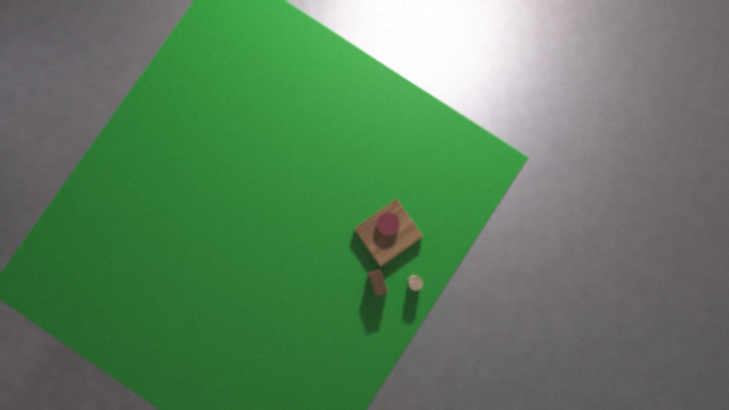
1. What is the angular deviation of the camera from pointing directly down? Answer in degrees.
4
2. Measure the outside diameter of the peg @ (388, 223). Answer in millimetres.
49
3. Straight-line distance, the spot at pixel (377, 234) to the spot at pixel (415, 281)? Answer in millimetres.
127
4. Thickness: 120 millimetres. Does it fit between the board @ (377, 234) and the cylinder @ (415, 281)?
No
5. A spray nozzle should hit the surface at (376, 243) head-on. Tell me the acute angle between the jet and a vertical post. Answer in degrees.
0
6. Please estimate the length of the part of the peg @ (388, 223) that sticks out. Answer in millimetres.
14
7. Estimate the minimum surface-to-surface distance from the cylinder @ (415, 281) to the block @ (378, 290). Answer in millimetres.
47
